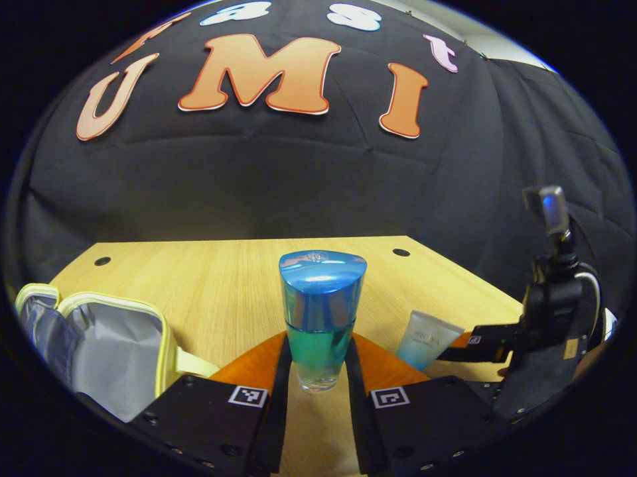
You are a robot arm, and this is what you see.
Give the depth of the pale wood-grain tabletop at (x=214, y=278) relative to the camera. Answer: Roughly 41 centimetres from the viewpoint.
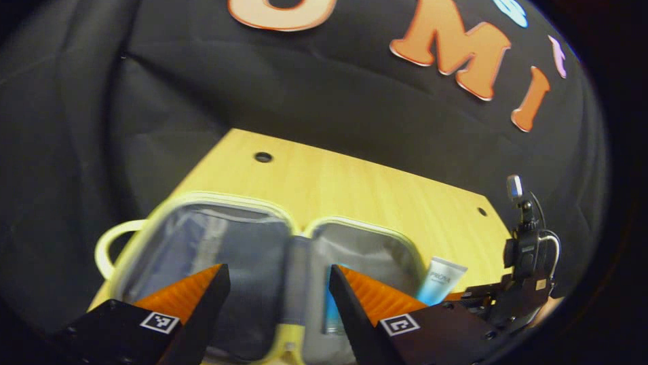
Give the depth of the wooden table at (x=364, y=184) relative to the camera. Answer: Roughly 67 centimetres from the viewpoint.
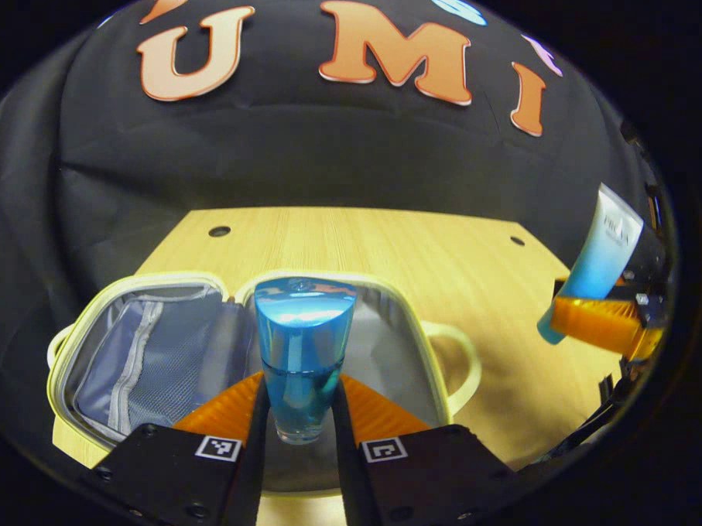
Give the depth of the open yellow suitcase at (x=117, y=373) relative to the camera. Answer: Roughly 17 centimetres from the viewpoint.
